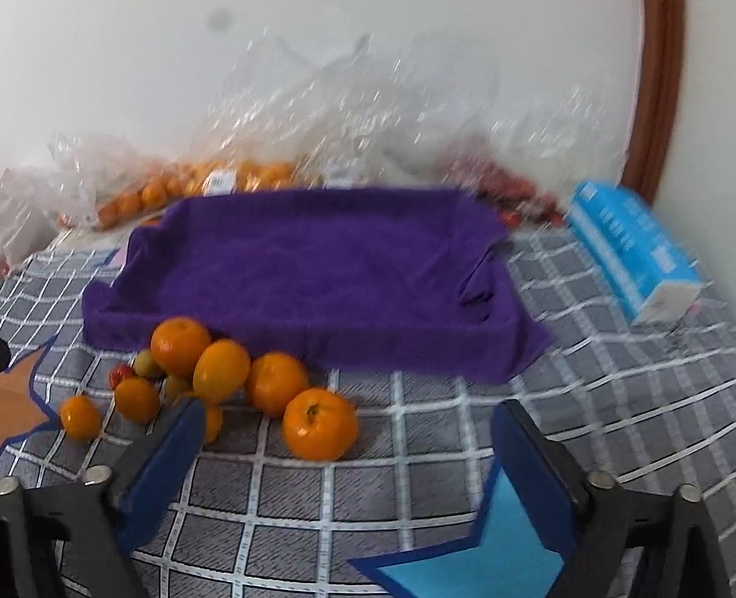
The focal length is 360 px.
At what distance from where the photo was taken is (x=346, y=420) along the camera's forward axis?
0.624ft

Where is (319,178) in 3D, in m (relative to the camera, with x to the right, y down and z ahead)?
(-0.055, -0.140, 0.406)

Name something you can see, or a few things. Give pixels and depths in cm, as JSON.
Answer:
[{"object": "purple towel-lined tray", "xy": [306, 265], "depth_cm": 33.4}, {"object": "blue tissue box", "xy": [630, 247], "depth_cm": 26.3}]

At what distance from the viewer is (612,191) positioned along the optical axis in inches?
12.35

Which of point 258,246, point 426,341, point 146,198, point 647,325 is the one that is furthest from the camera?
point 146,198

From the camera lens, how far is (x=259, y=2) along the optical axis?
35.4 centimetres

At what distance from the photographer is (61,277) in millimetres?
336

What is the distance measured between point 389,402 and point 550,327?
150 mm

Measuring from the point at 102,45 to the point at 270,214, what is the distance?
1.440ft

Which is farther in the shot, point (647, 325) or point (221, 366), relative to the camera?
point (647, 325)

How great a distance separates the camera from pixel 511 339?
0.752 ft

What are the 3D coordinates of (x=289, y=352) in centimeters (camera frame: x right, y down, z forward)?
(-5.4, 3.7, 24.2)

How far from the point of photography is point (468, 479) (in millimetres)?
186

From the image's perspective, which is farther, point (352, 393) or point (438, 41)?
point (438, 41)

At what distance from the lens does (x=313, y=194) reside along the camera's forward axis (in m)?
0.385

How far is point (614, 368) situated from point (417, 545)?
0.191m

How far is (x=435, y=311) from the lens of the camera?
0.286 metres

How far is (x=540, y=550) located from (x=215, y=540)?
0.584ft
